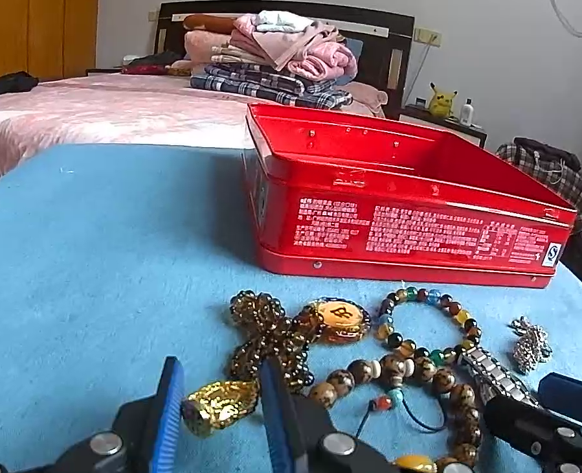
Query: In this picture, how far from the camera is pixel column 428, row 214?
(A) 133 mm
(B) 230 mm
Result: (B) 230 mm
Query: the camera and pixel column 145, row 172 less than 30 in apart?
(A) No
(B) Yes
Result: (B) Yes
